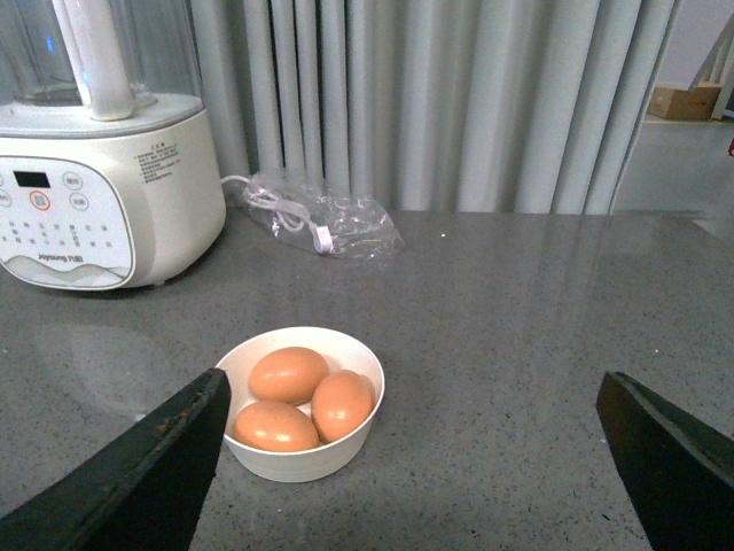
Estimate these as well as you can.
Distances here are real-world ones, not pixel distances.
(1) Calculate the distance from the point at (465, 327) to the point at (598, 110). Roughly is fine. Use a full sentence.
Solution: The distance from the point at (465, 327) to the point at (598, 110) is 39 cm.
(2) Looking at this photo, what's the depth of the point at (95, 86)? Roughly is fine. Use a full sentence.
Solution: The point at (95, 86) has a depth from the camera of 39 cm.
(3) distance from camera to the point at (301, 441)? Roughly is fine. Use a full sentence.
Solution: The camera sees the point at (301, 441) at a depth of 27 cm.
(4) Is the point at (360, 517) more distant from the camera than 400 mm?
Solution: No.
